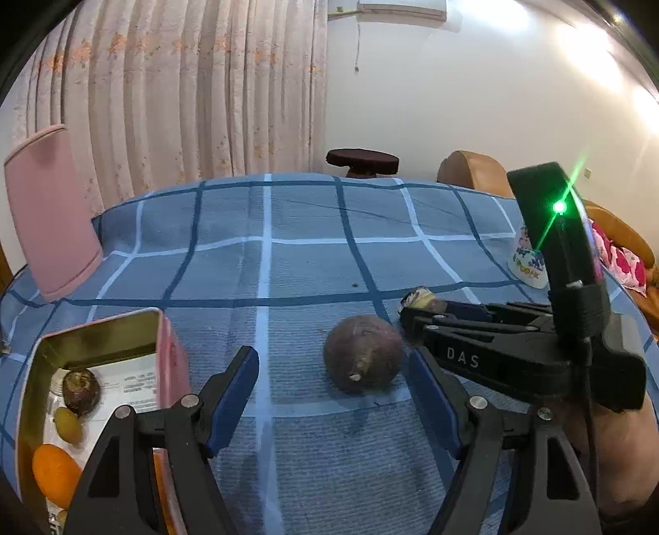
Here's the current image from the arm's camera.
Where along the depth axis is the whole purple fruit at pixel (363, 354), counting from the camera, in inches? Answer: About 5.3 in
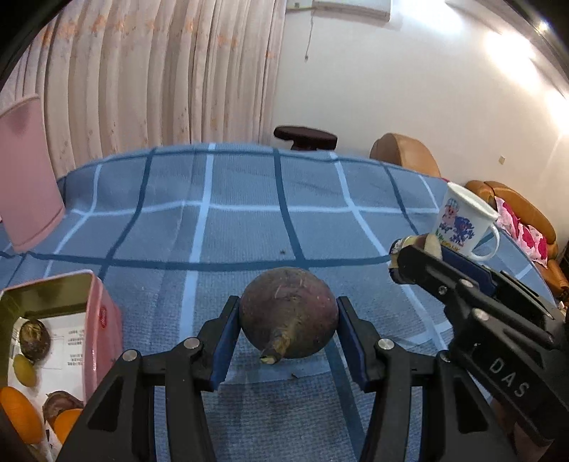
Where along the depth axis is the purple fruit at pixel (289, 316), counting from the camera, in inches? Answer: About 3.5 in
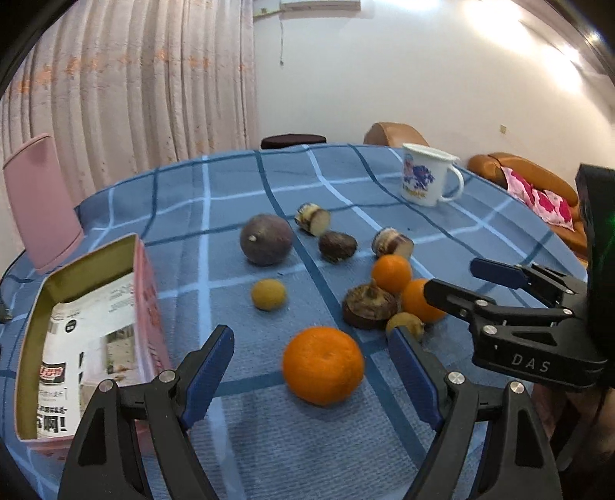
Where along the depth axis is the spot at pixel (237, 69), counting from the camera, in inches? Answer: About 61.5 in
